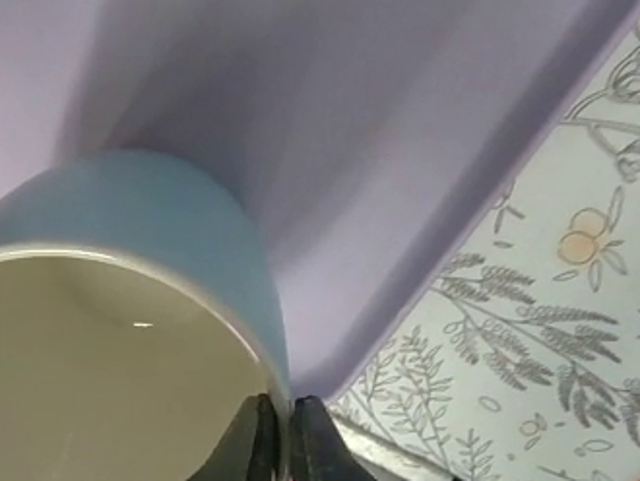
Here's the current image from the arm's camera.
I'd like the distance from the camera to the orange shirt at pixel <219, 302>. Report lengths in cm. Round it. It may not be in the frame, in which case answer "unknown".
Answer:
unknown
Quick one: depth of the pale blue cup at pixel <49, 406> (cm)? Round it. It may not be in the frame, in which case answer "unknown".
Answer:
approximately 18 cm
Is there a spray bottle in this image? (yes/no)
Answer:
no
